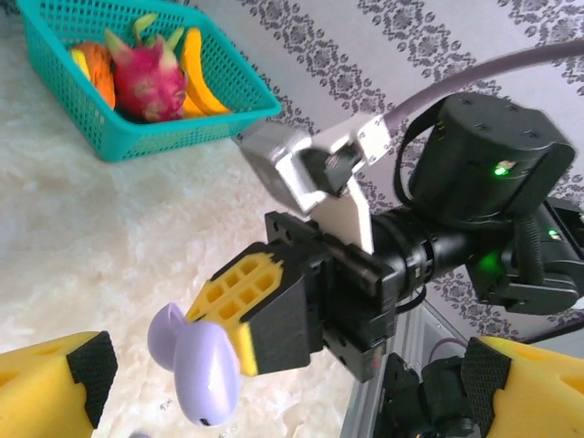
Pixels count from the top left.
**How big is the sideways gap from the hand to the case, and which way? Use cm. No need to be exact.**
left: 4cm

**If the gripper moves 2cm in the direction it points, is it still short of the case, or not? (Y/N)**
Y

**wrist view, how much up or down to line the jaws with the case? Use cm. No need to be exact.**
down: 4cm

